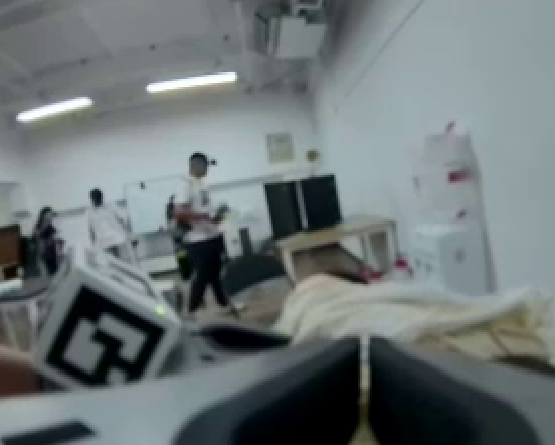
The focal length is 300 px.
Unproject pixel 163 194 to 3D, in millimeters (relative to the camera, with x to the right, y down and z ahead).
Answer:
(-2065, -481, 5584)

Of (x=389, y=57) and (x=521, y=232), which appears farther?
(x=389, y=57)

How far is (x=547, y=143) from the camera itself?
2.596 feet

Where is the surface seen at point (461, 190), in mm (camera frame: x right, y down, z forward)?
(892, -148, 1290)

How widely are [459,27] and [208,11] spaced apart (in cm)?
328.4

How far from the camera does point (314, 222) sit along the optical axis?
9.031 ft

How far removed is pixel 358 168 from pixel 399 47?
1.615m

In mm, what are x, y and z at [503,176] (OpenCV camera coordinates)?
(984, -191, 1074)

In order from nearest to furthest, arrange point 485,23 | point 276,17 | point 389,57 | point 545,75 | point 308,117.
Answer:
1. point 545,75
2. point 485,23
3. point 389,57
4. point 276,17
5. point 308,117

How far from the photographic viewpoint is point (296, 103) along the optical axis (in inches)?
214.49

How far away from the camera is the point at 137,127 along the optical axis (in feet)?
17.603

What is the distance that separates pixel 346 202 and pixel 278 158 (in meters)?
1.952

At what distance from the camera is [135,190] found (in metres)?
5.530

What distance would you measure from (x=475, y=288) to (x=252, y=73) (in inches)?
184.15

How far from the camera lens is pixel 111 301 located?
0.545 feet

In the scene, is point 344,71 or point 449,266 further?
point 344,71

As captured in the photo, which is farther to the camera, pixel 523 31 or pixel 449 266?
pixel 449 266

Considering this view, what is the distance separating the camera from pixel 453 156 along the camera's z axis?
4.183 ft

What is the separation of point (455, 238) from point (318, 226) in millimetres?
1561

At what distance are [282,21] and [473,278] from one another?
2932 millimetres

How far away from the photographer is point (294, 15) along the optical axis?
2.668 m

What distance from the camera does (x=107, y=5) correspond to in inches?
115.50

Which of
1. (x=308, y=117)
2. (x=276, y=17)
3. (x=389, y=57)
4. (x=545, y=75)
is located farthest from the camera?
(x=308, y=117)
